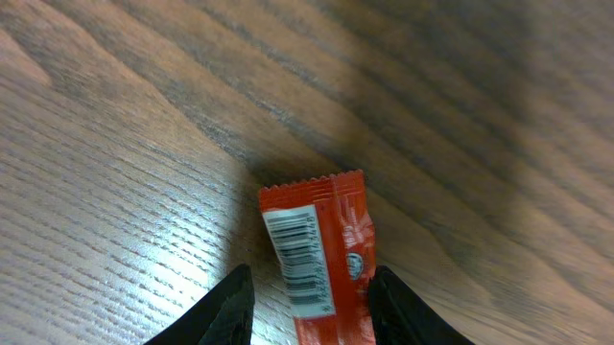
Q: What is the distance that the fingertips are from the packet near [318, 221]? Tell me briefly.
A: That's about 2.2 cm.
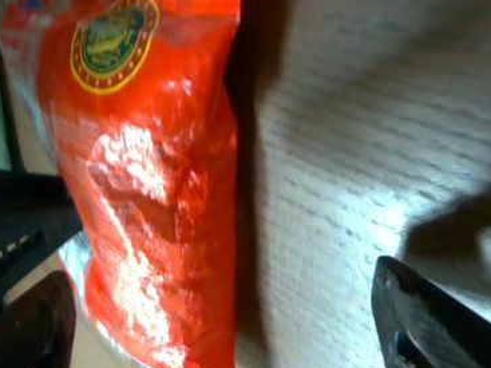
Q: What is the distance that the fingertips are from the packet near [119, 18]? Tell me briefly.
A: That's about 7.3 cm.
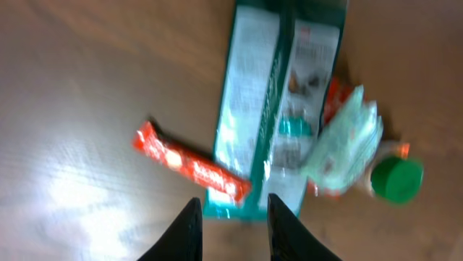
Q: What is the distance that the fingertips are from the red snack stick near [171, 153]? Tell me briefly.
A: That's about 20.0 cm.
